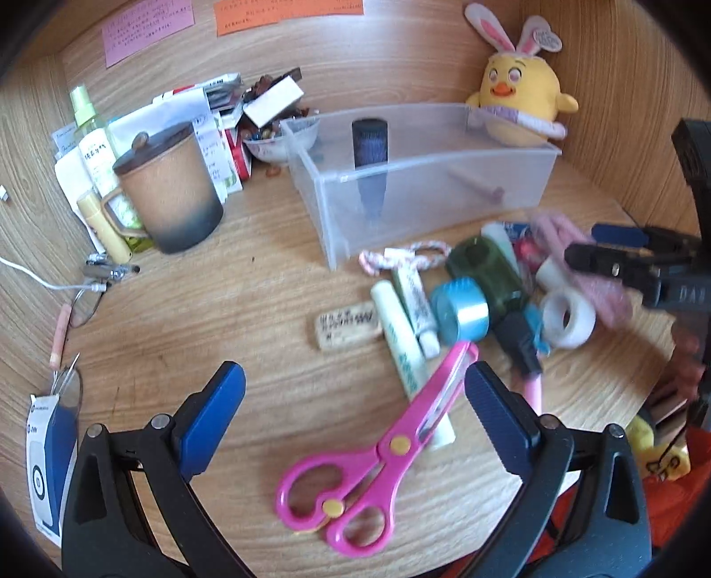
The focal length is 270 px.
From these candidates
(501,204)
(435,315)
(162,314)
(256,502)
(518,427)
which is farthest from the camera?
(501,204)

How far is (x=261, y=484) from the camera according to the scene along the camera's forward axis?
0.113 meters

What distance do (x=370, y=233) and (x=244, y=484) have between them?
7.38 inches

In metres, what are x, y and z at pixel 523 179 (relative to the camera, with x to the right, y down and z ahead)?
(0.163, -0.105, 0.214)

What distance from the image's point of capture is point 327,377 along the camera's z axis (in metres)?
0.154

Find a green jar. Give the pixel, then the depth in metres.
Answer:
[485, 271], 0.150 metres

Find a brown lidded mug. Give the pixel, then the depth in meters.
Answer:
[173,191], 0.193 meters

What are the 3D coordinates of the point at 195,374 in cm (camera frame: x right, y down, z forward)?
(-11.0, 5.9, 15.7)

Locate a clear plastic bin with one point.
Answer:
(427, 196)

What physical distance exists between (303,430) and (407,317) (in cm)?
9.0

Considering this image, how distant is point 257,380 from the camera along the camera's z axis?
15.5cm

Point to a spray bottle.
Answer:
(93, 138)

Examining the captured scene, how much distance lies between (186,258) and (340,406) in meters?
0.206

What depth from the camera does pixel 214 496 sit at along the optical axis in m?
0.105

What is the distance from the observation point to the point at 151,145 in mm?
162

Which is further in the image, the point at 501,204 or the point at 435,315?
the point at 501,204

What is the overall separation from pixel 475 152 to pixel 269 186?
23.6 cm

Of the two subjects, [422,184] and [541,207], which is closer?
[422,184]

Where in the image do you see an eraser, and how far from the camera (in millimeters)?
(347, 325), 165 millimeters

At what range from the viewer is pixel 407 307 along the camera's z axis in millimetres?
169

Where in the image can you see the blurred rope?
[609, 298]

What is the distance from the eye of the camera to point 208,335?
0.579 ft

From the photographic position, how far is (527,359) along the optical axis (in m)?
0.124
